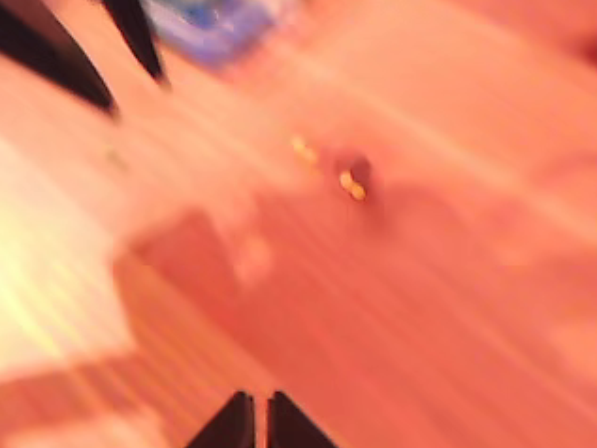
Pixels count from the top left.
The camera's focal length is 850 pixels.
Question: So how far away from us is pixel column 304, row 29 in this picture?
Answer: Somewhere near 30.1 cm.

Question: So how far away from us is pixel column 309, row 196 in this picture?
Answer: Somewhere near 26.0 cm.

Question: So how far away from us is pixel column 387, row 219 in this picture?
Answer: Somewhere near 25.1 cm.

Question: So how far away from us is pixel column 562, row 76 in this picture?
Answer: Somewhere near 27.3 cm.

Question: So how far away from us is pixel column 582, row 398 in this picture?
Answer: Somewhere near 21.4 cm.

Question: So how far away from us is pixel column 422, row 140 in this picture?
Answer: Somewhere near 26.6 cm.

